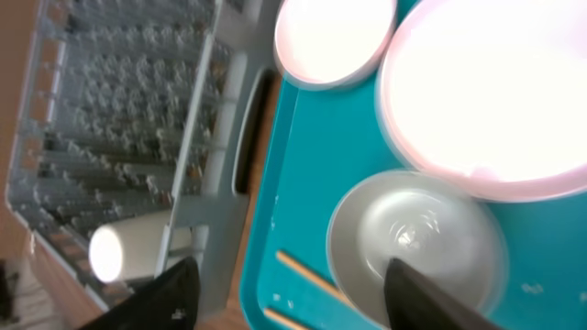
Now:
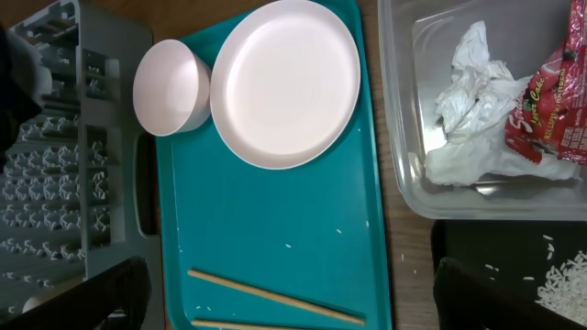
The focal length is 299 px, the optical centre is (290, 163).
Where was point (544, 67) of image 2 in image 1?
out of view
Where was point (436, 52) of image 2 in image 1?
out of view
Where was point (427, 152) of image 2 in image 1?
out of view
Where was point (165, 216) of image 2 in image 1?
[266, 179]
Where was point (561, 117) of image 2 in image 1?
out of view
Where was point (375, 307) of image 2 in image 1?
out of view
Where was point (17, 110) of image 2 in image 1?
out of view
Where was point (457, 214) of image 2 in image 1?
out of view
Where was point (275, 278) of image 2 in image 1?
hidden
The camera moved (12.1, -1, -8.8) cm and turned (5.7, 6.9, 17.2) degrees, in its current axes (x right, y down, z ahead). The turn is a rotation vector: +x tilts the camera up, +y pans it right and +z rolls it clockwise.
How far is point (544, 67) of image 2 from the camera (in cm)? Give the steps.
In image 1: out of view, so can't triangulate
Depth by eye: about 21.6 cm
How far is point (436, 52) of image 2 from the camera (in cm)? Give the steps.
In image 1: out of view, so can't triangulate
Depth by eye: about 27.3 cm
